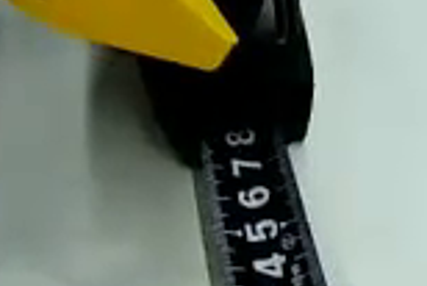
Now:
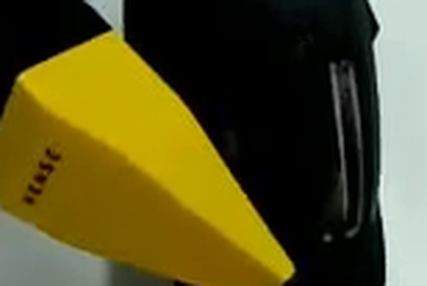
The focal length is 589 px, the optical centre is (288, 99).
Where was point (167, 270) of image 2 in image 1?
[143, 44]
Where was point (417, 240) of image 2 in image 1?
[347, 79]
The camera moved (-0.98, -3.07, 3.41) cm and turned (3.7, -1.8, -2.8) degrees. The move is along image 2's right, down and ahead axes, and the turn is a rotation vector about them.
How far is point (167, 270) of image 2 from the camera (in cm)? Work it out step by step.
Same point in image 1: (143, 44)
Lens distortion: too large to triangulate
Depth by eye: about 8.9 cm
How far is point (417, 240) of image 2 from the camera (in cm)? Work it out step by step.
Same point in image 1: (347, 79)
Lens distortion: too large to triangulate
Depth by eye: about 15.0 cm
